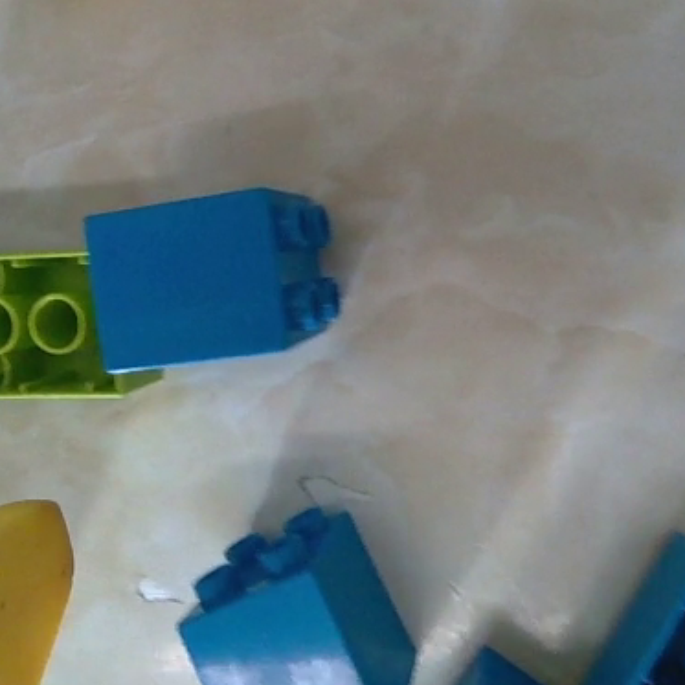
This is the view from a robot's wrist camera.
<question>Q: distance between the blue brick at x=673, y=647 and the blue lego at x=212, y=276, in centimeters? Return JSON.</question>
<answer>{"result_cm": 11.6}</answer>
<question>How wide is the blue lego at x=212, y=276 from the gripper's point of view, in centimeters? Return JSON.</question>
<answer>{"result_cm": 3.1}</answer>
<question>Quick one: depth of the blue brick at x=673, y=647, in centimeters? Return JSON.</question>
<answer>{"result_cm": 14.1}</answer>
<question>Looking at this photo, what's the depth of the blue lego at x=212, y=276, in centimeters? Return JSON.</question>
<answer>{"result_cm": 13.8}</answer>
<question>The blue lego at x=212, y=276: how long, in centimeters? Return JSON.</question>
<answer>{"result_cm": 4.6}</answer>
